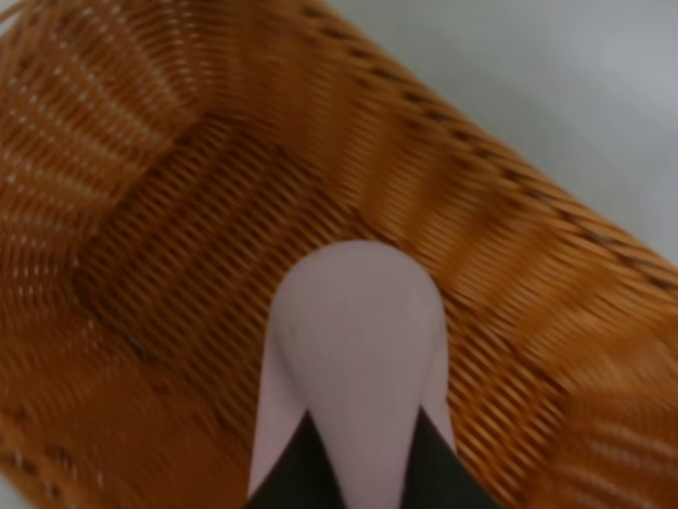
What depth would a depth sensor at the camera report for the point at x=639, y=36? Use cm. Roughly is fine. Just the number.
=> 32
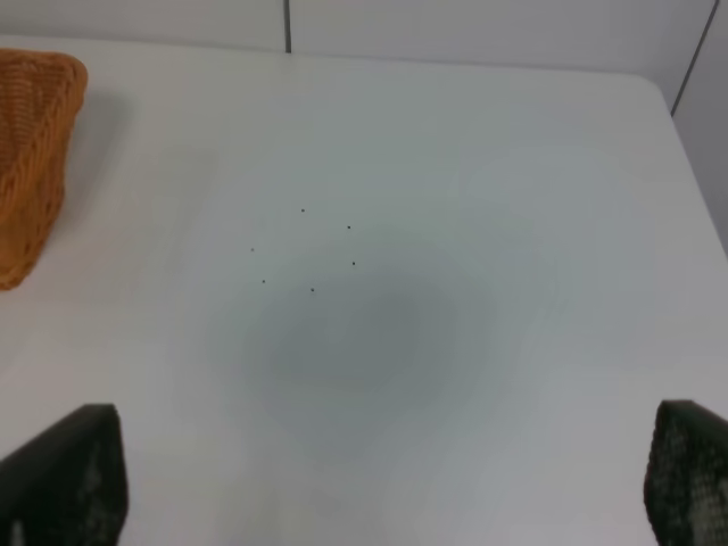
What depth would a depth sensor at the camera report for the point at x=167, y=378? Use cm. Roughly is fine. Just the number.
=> 44
